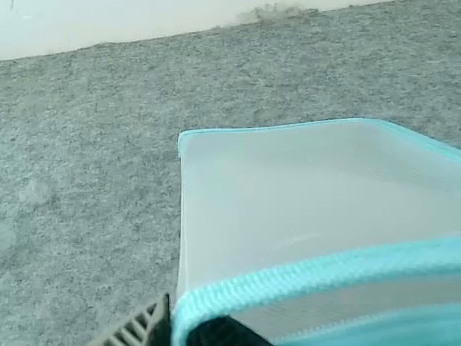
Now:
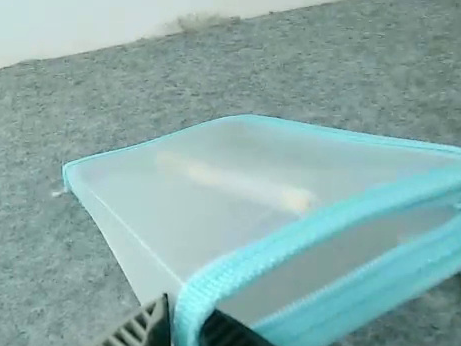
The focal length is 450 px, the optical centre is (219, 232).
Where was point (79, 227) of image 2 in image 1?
[148, 210]
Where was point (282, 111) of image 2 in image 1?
[360, 108]
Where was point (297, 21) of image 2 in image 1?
[378, 16]
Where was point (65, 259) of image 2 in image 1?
[133, 240]
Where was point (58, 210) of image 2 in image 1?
[128, 191]
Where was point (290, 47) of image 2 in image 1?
[370, 42]
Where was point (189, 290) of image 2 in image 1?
moved
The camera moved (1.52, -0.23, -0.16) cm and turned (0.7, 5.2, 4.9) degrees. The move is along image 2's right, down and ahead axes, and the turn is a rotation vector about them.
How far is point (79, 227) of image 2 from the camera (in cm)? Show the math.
In image 1: (148, 210)
Lens distortion: small
Corrected for the turn = (148, 210) rotated by (-0.7, -5.2, -4.9) degrees = (104, 223)
Parallax in x = 104 - 79 = 25 px
Pixels from centre = 104 - 219 = -115 px
Depth = (focal length * move right - pixels from centre * move ahead) / parallax = (450 * 1.52 - (-115) * (-0.16)) / 25 = (684 - 18.4) / 25 = 665.6 / 25 = 26.6 cm
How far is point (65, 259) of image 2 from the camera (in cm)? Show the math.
In image 1: (133, 240)
Lens distortion: small
Corrected for the turn = (133, 240) rotated by (-0.7, -5.2, -4.9) degrees = (91, 255)
Parallax in x = 91 - 65 = 26 px
Pixels from centre = 91 - 219 = -128 px
Depth = (focal length * move right - pixels from centre * move ahead) / parallax = (450 * 1.52 - (-128) * (-0.16)) / 26 = (684 - 20.48) / 26 = 663.52 / 26 = 25.5 cm
